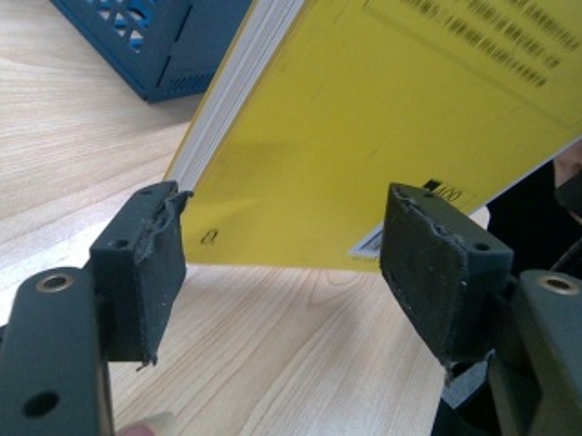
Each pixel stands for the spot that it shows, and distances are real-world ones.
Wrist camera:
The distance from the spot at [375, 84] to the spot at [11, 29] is 251 mm.
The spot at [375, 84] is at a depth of 128 mm.
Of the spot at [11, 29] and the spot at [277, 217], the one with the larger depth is the spot at [11, 29].
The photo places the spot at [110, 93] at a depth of 257 mm.
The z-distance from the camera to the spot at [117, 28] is 271 mm.
